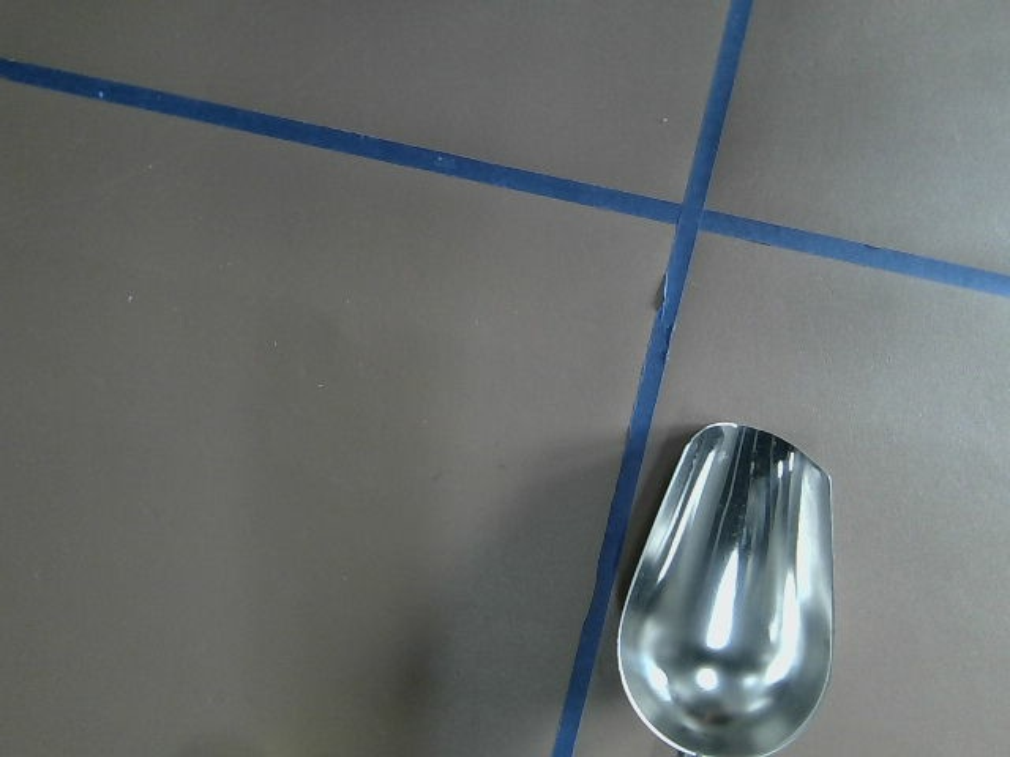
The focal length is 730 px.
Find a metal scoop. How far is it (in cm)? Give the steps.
Pixel: (729, 592)
Endpoints: (630, 589), (832, 589)
Size in pixels = 832 - 630 = 202 px
Physical size ≈ 9.6 cm
Depth = focal length × physical size / size in pixels = 730 × 9.6 / 202 = 34.7 cm
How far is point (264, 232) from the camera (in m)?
0.355
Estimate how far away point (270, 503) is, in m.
0.367
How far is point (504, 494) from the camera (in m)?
0.365
